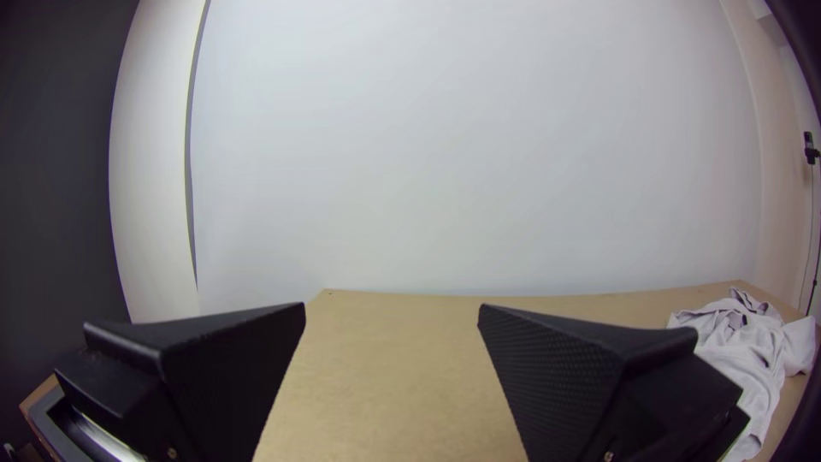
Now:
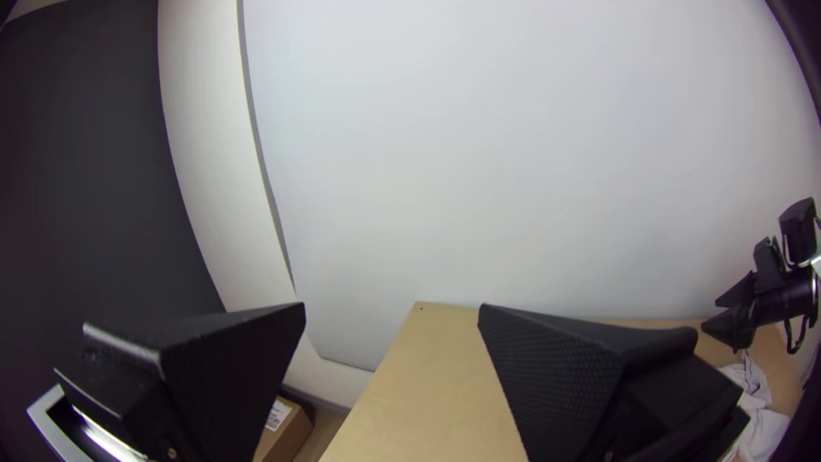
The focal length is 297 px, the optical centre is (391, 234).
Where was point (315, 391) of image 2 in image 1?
hidden
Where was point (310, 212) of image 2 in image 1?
[218, 190]
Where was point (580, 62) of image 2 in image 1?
[491, 34]
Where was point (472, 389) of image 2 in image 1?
[388, 362]
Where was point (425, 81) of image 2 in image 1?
[347, 54]
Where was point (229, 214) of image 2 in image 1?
[144, 202]
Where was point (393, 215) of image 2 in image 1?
[301, 184]
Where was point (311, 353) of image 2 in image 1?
hidden
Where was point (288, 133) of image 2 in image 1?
[215, 109]
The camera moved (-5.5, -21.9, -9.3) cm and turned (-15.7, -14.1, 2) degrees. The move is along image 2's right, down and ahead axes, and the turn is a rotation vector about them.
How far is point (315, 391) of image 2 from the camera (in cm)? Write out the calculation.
Match in image 1: hidden, so can't triangulate
Depth ≈ 124.1 cm
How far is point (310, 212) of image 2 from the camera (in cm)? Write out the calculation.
Match in image 1: (218, 190)
Lens distortion: too large to triangulate
Depth ≈ 75.9 cm
